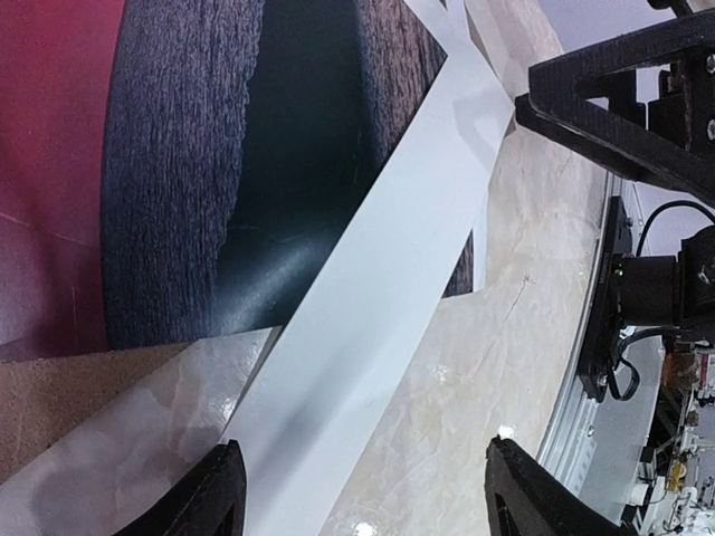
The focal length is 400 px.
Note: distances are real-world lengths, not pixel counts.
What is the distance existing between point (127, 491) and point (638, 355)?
1.823ft

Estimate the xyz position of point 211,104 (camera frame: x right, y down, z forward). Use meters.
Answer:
(-0.038, -0.043, 0.092)

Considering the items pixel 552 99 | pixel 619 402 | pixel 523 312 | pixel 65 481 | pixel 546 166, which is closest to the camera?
pixel 65 481

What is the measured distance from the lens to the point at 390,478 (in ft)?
0.444

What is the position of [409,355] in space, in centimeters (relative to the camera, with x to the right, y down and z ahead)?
(1.9, 3.2, 14.2)

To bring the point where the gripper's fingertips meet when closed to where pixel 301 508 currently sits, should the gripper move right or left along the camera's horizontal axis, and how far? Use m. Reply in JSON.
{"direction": "left", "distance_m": 0.020}

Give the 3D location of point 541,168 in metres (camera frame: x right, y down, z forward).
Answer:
(0.114, -0.063, 0.223)

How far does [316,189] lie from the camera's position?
113 millimetres

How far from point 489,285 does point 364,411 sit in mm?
88

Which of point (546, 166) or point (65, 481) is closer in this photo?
point (65, 481)

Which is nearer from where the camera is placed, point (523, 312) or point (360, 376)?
point (360, 376)

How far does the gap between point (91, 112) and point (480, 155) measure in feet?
0.524

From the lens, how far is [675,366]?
60.0 centimetres

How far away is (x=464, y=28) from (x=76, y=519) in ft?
0.809

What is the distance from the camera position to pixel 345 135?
12.0 centimetres

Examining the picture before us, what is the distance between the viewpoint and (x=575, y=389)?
26.1 cm

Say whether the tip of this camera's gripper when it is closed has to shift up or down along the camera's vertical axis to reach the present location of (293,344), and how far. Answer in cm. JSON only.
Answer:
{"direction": "up", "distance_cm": 2.9}

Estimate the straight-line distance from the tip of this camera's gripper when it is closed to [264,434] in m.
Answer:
0.030

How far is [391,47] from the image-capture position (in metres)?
0.135

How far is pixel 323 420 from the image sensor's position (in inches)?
4.61

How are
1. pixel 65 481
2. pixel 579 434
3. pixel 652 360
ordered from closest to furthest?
pixel 65 481
pixel 579 434
pixel 652 360

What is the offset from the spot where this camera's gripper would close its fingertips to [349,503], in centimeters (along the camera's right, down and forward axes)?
(-0.5, 3.2, 2.8)

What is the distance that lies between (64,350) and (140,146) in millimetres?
50

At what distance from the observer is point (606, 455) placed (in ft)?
1.110

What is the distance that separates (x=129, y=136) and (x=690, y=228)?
0.620 metres

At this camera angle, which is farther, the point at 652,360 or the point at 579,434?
the point at 652,360

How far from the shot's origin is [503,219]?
0.617 ft
